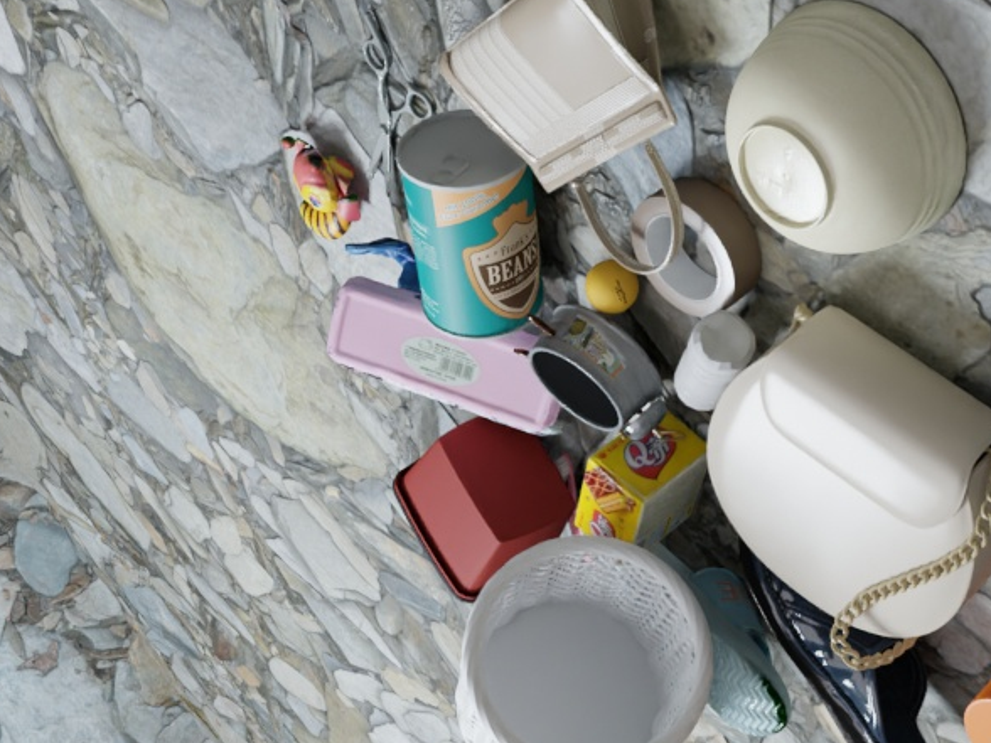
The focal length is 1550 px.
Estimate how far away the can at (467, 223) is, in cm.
117.5
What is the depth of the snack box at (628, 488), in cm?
124.1
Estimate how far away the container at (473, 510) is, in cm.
142.4
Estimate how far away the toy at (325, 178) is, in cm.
136.8
